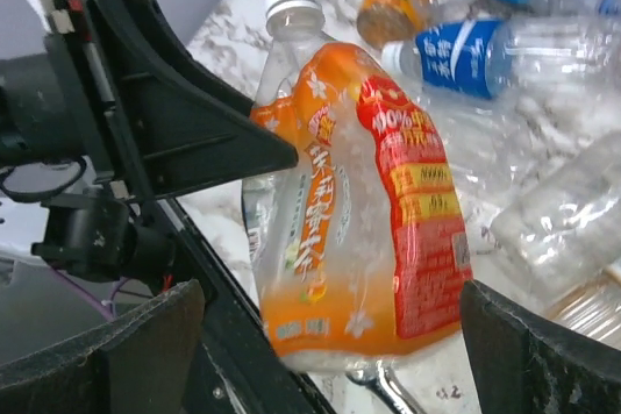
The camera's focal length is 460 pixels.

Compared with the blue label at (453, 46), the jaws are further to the left in the image.
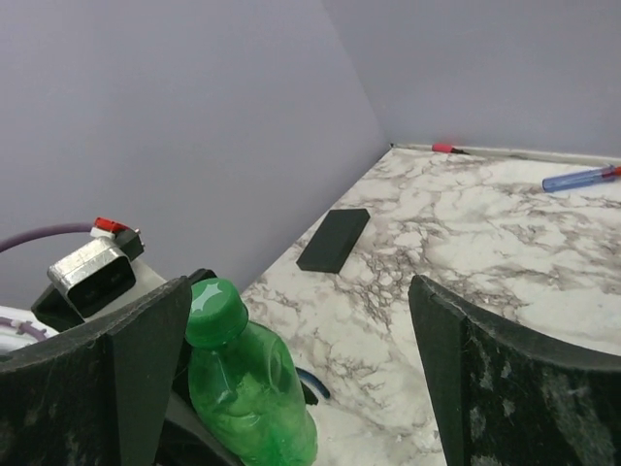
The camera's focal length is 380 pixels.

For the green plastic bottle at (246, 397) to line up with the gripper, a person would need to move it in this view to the right.
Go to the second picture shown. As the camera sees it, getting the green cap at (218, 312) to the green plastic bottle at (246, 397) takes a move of 1.0 cm right, 4.4 cm down and 1.4 cm forward.
